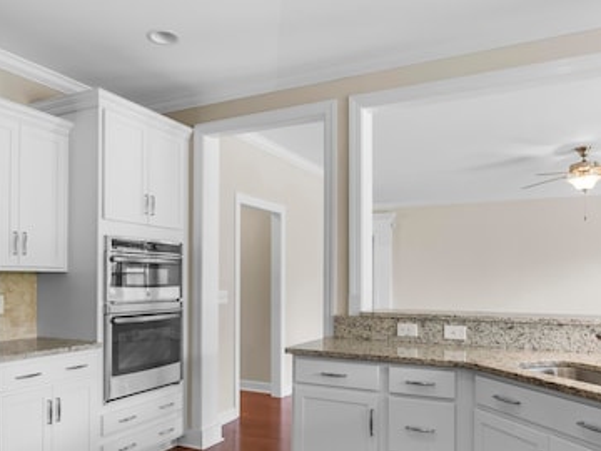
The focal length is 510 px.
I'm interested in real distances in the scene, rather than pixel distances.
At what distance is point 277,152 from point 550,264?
4.89 metres

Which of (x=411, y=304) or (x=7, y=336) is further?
(x=411, y=304)

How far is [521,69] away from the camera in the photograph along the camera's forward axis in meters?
2.97

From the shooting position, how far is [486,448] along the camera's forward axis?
2.29 meters

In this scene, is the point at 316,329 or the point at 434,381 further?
the point at 316,329

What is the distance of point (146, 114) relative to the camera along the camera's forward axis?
360 centimetres

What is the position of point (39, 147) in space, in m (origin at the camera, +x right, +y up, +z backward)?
(-1.59, 0.46, -3.15)

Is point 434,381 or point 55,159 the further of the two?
point 55,159

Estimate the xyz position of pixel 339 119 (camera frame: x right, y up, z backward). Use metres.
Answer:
(0.25, 0.68, -3.46)

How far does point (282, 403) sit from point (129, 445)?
2169mm

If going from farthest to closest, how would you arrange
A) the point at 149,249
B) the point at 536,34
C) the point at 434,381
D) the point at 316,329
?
the point at 316,329 → the point at 149,249 → the point at 536,34 → the point at 434,381

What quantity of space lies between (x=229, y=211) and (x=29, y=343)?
6.80ft

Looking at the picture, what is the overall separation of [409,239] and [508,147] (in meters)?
3.55

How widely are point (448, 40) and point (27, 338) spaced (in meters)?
3.17

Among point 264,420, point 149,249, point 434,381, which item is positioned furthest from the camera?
point 264,420

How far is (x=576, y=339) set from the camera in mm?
2658

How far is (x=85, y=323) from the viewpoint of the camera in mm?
3143

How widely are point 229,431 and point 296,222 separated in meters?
2.48

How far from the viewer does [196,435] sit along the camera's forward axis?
12.4 feet

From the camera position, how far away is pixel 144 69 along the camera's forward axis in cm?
352

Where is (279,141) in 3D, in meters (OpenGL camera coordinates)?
(-0.21, 0.81, -5.16)

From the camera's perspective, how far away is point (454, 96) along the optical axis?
3.17 m

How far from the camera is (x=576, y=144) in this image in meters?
5.30
